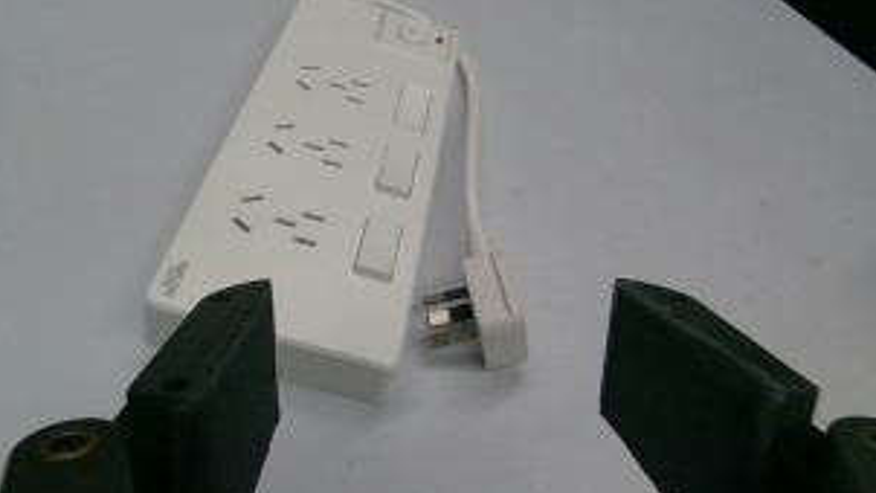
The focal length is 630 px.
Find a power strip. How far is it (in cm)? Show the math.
Location: (308, 213)
Endpoints: (216, 159), (425, 218)
Size in the image = sqrt((425 - 216)**2 + (218 - 159)**2) = 217 px
Actual size ~ 8.3 cm
Depth = focal length * actual size / size in the image = 630 * 8.3 / 217 = 24.1 cm
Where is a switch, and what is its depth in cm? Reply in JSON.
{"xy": [381, 233], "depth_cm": 23.5}
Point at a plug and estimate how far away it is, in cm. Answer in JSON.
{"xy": [474, 314], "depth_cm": 22.4}
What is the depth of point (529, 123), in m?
0.339
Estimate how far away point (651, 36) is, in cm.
43.3
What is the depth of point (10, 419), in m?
0.192
